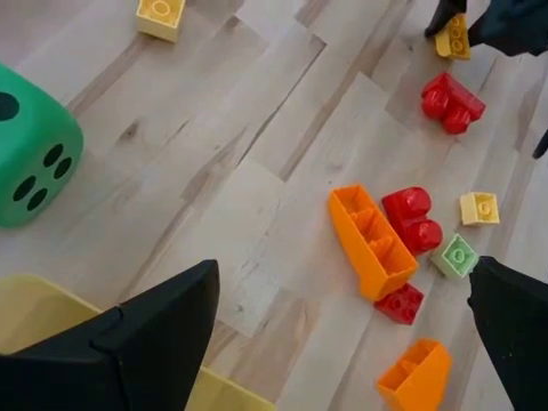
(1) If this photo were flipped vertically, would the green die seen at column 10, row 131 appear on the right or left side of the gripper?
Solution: Left.
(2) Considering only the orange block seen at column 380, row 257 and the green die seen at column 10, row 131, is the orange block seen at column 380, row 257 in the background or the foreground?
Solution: The background.
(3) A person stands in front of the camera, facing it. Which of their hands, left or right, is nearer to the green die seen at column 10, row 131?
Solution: Right.
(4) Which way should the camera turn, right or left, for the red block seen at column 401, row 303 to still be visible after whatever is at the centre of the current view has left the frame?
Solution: Right.
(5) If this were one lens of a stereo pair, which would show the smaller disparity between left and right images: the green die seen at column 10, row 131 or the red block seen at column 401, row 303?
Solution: The red block.
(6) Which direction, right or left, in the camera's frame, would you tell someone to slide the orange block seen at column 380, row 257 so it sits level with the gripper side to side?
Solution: Left.
